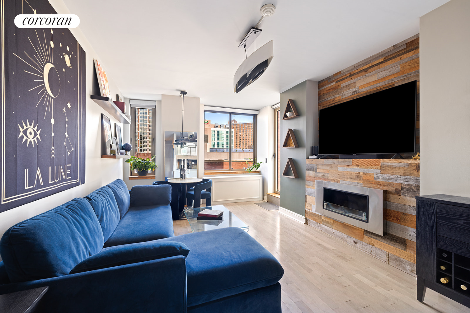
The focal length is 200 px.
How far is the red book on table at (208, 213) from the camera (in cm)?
242.2
